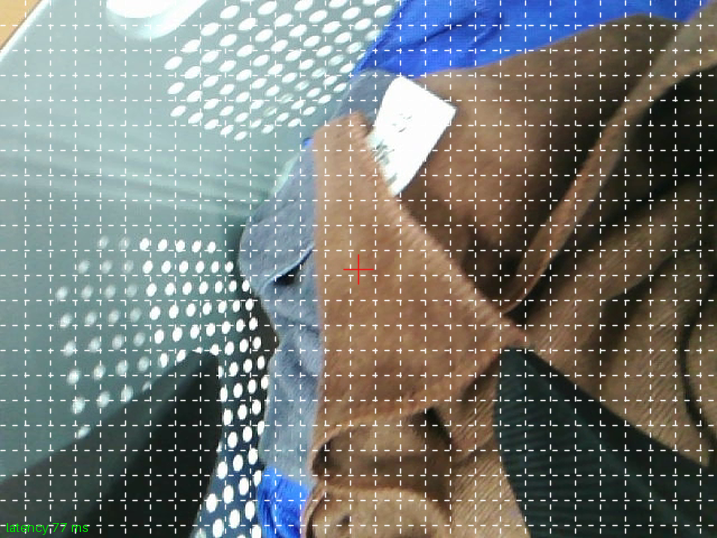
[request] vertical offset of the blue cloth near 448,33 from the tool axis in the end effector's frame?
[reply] up 7.2cm
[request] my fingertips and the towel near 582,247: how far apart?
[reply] approximately 7.9cm
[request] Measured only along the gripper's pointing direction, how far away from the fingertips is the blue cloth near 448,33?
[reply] approximately 15.8cm
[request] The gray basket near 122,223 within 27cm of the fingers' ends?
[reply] yes
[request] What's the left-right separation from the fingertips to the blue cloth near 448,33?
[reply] right 4.3cm
